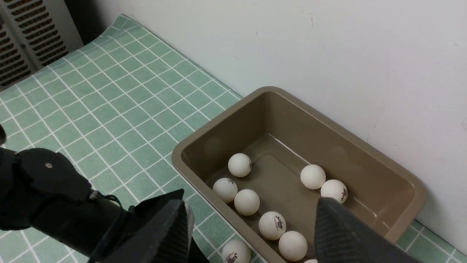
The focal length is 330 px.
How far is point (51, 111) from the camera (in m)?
0.680
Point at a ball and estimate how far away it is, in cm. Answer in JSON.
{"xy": [247, 198], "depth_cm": 51.7}
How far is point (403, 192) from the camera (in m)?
0.471
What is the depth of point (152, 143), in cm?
63.0
